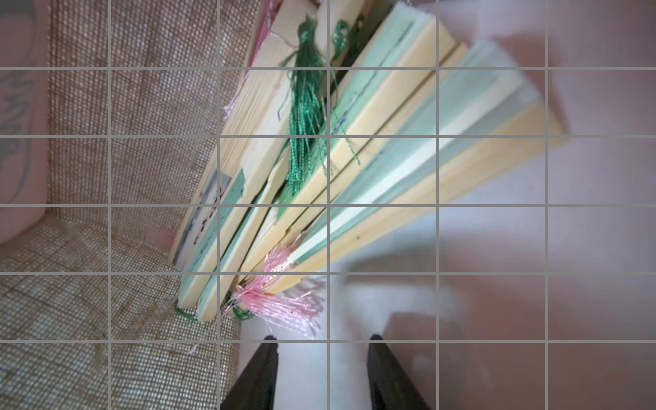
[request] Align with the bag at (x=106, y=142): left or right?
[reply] left
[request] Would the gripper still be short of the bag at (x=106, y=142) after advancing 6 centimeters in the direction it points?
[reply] yes
